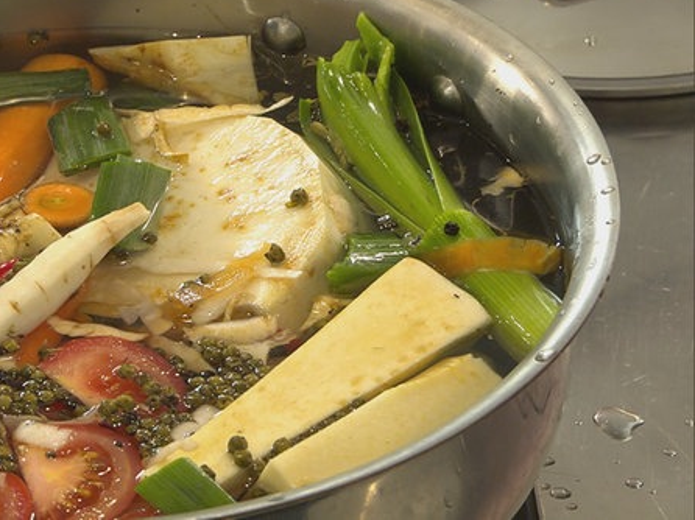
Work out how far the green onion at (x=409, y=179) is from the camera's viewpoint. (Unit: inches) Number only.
28.5
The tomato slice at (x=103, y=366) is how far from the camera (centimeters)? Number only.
66.2
